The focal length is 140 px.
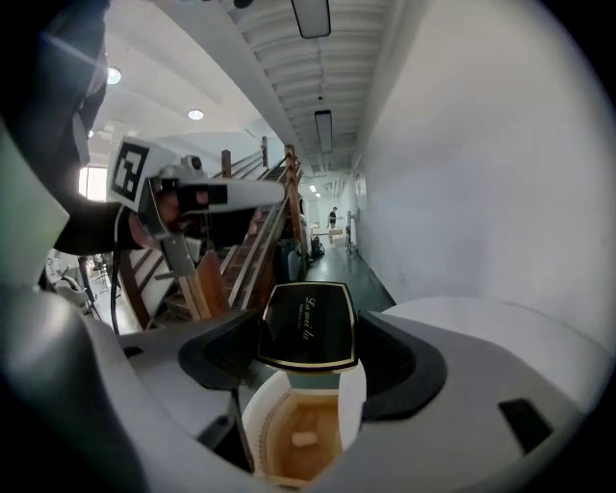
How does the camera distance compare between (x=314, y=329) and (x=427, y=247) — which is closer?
(x=314, y=329)

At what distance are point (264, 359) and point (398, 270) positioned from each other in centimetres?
147.6

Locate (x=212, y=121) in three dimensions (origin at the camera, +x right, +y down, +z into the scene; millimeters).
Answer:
(-1811, -2250, 1934)

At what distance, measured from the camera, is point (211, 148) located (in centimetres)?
211.8

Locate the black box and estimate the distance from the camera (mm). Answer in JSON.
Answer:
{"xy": [308, 324], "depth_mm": 100}

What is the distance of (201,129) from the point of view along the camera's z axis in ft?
5.956

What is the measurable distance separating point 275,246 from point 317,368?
185.4cm

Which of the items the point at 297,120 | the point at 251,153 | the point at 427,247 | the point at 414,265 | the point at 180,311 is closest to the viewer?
the point at 427,247

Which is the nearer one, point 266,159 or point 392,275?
point 392,275

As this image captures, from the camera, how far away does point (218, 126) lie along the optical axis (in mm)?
2139

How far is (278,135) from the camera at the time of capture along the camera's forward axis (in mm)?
1893

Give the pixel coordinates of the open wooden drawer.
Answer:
[280, 452]

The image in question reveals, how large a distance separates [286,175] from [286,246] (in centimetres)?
120.0

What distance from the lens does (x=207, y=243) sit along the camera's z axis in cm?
17.0

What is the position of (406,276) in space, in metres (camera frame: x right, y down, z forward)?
(0.828, 0.291, 1.097)

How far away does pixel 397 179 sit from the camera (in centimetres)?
110.1

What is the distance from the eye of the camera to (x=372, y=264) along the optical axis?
2193 mm

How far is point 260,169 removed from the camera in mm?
3820

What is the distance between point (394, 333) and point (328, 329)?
4.6 centimetres
